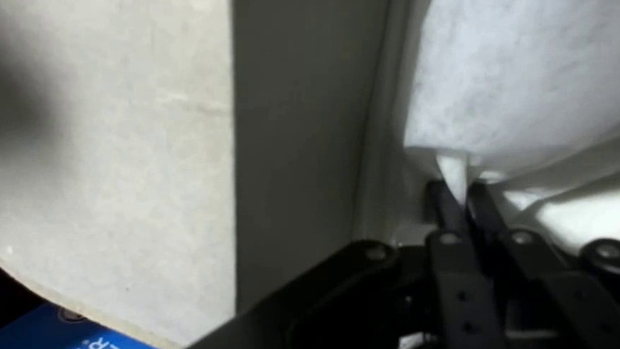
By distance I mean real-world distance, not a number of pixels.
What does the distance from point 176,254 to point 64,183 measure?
3.7 cm

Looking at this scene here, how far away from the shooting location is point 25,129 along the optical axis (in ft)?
0.465

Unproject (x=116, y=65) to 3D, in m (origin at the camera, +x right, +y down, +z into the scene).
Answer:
(-0.042, -0.024, 0.117)

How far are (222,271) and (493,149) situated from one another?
8.1 cm

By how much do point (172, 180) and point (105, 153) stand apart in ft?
0.068

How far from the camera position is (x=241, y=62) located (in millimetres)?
102

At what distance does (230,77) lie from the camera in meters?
0.101

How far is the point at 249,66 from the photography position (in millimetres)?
104

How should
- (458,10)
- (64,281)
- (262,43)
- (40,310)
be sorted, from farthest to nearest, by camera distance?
(40,310)
(64,281)
(458,10)
(262,43)

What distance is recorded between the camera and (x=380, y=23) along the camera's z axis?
5.57 inches

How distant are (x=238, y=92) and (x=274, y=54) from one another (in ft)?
0.040

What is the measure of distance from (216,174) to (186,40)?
2.8cm

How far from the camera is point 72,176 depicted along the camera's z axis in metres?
0.140

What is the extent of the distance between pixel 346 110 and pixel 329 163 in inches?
0.60

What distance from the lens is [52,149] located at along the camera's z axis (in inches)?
5.49

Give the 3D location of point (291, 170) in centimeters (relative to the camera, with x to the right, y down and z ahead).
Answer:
(-0.4, -0.1, 12.8)

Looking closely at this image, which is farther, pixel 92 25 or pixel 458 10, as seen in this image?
pixel 458 10

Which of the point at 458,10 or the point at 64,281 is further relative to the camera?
the point at 64,281

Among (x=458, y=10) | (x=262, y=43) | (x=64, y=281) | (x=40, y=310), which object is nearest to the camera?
(x=262, y=43)

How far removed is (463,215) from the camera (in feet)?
0.469

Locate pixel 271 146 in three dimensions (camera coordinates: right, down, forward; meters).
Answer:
(-0.008, -0.006, 0.119)

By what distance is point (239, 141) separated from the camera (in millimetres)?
109

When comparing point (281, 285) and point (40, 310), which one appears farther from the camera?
point (40, 310)
